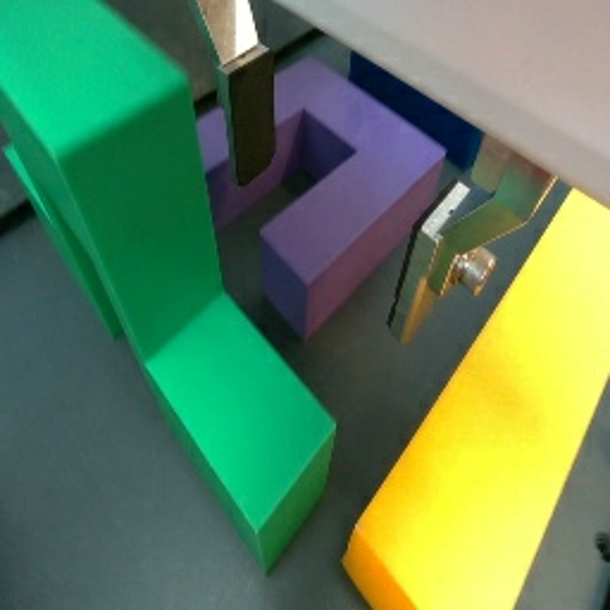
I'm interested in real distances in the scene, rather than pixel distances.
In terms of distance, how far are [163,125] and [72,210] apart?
0.080 ft

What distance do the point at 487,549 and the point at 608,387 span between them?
0.368ft

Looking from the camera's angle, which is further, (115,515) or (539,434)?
(115,515)

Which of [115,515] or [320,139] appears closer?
[115,515]

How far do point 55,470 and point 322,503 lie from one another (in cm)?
10.1

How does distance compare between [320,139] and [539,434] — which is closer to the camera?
[539,434]

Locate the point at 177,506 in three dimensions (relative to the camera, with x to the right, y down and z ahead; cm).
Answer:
(-4.4, 5.4, 13.5)

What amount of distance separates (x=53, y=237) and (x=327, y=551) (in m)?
0.158

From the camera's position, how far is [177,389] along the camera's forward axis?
107 mm

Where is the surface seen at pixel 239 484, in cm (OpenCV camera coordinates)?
(-1.5, 3.4, 9.5)

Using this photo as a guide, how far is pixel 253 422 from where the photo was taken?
10.3 centimetres

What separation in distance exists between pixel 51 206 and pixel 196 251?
5.9cm

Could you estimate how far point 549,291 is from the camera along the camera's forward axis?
13.8 cm

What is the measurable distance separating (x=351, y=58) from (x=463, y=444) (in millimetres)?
220

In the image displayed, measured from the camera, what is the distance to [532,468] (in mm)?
107

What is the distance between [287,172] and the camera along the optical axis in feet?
0.720

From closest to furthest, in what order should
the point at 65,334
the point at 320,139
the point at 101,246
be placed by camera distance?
the point at 101,246, the point at 65,334, the point at 320,139

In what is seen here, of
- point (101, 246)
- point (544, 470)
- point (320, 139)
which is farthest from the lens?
point (320, 139)

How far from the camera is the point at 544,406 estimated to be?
116 millimetres

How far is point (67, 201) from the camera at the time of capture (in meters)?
0.080

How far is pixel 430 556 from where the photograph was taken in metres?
0.095

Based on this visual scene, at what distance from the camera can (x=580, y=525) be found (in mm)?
136

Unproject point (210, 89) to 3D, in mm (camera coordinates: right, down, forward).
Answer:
(-59, -111, 250)
